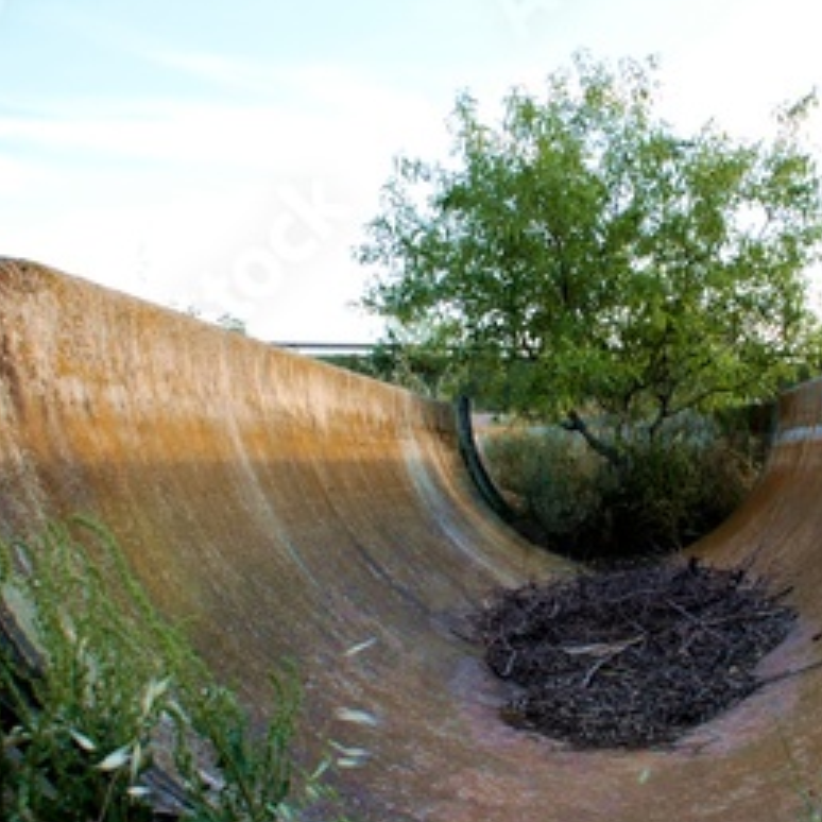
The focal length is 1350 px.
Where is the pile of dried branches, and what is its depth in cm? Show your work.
Location: (632, 651)
Edge pixels: (495, 670), (791, 626)
Size in pixels = sqrt((791 - 495)^2 + (670 - 626)^2) = 299 px
Physical size: about 71.7 cm
Depth = focal length * physical size / size in pixels = 1350 * 71.7 / 299 = 323.7 cm
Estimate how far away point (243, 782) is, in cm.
174.4
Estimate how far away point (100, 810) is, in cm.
175.8
